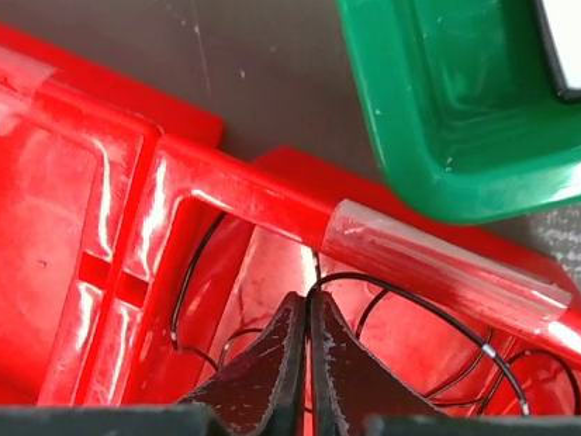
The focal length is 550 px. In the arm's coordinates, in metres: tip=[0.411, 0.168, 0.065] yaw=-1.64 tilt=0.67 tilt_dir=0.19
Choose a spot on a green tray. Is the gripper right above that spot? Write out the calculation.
Green tray: pixel (474, 138)
Going straight down, the gripper lands at: (334, 262)
Error right in the image ≈ 0.041 m
Error up in the image ≈ 0.044 m
Image right, in the arm's axes = (cos(yaw), sin(yaw)) = (cos(-1.64), sin(-1.64)) = (-0.069, -0.998)
Image up, in the arm's axes = (-sin(yaw), cos(yaw)) = (0.998, -0.069)
Move = error right × image right + error up × image up = 0.041 × (-0.069, -0.998) + 0.044 × (0.998, -0.069) = (0.041, -0.044) m
Target = tip + move = (0.411, 0.168) + (0.041, -0.044) = (0.452, 0.124) m
Distance to move = √(0.041² + (-0.044)²) = 0.060 m
Lined up (within 0.02 m)? 0.060 ≥ 0.02, so no
